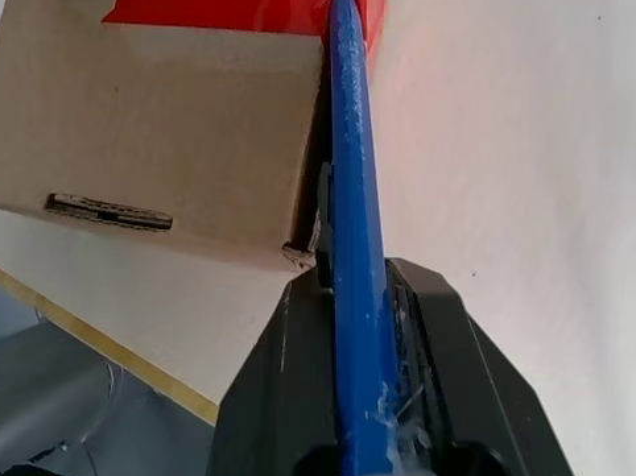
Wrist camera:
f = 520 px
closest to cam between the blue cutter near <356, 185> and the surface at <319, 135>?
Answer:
blue cutter near <356, 185>
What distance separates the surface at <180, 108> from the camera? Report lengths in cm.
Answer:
10.8
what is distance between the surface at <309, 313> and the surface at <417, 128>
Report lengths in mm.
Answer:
119
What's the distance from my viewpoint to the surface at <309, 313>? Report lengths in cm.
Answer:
7.3
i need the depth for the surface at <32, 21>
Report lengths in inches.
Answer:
4.7
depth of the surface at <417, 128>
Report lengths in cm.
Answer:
17.6
